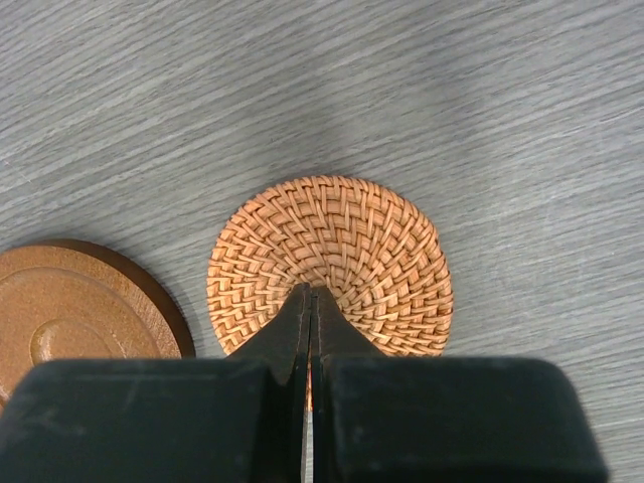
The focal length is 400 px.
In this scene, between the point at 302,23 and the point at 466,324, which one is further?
the point at 466,324

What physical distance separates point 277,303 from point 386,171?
6.4cm

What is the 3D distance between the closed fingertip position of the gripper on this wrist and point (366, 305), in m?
0.022

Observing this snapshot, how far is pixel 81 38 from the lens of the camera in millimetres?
143

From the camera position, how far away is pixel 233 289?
0.153m

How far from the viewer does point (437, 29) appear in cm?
12.8

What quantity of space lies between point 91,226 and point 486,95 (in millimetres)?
160

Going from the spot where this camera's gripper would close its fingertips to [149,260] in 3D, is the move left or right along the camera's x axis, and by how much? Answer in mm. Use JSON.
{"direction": "left", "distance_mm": 68}

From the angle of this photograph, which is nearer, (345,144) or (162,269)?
(345,144)

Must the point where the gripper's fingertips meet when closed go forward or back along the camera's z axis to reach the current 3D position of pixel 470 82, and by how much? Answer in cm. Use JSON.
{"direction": "back", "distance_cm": 1.9}

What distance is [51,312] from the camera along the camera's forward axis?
0.552 feet

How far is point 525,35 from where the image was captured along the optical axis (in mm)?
125

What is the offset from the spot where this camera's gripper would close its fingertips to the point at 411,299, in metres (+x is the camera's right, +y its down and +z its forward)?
(0.037, 0.002, -0.002)

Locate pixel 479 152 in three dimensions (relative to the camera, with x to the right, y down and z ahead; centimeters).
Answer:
(5.6, -3.2, 13.6)

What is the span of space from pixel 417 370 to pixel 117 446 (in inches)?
0.99

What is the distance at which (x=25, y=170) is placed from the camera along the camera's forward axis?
0.161 meters

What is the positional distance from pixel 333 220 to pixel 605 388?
0.126 metres

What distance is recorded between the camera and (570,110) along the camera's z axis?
0.423 ft

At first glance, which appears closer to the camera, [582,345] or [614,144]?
[614,144]

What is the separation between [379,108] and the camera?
13.6cm

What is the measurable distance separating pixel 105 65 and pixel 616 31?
173 millimetres

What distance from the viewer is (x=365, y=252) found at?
0.144 m

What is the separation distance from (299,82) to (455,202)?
0.070 meters

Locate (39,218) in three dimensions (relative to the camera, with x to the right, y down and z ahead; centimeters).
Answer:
(-11.8, -1.2, 16.6)

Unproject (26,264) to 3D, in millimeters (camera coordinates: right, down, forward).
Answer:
(-119, 7, 160)
